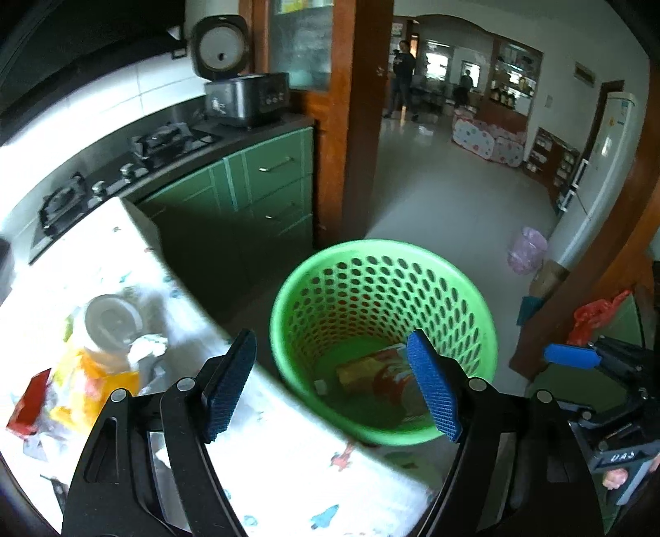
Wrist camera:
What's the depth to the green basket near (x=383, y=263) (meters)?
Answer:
0.376 m
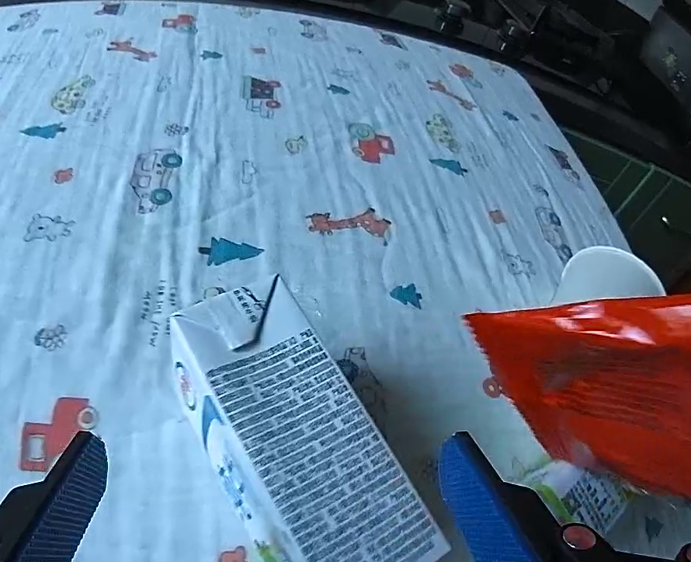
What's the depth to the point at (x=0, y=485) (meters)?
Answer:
0.140 m
